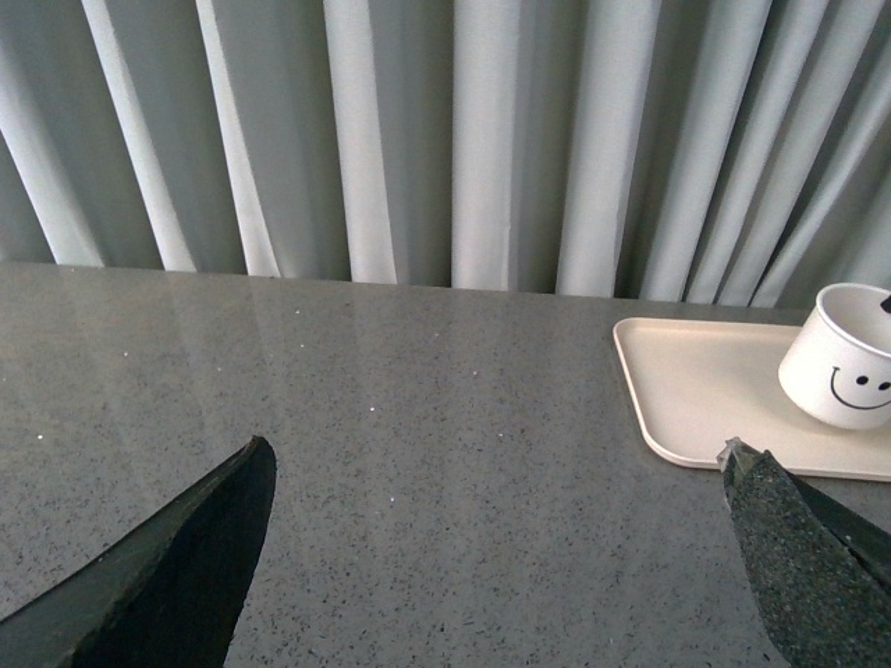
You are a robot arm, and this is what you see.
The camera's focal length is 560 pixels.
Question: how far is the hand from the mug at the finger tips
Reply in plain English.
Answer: The mug is located 41.7 cm from the end effector's fingertips.

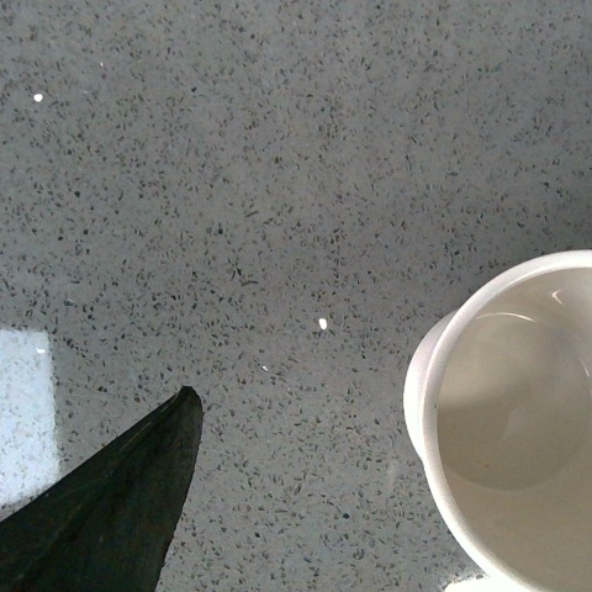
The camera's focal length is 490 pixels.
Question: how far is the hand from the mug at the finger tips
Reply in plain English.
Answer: The mug is located 12.9 cm from the end effector's fingertips.

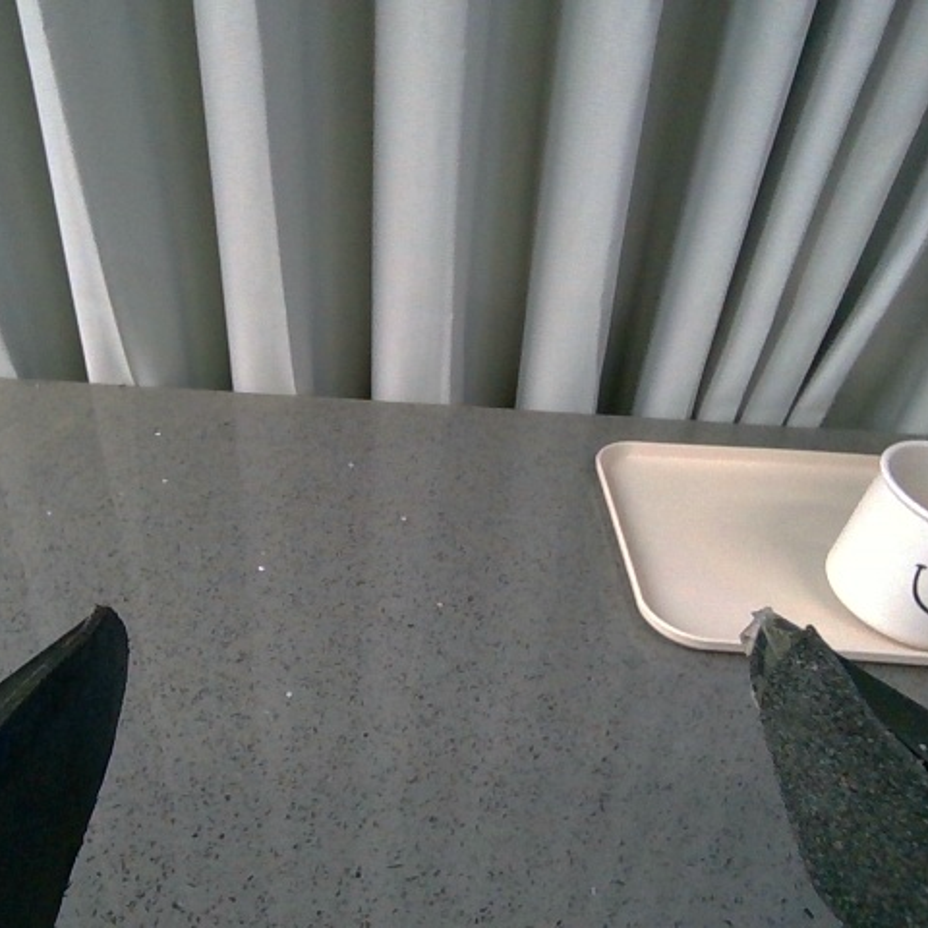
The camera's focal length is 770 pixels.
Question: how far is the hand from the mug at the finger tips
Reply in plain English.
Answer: The mug is located 42.1 cm from the end effector's fingertips.

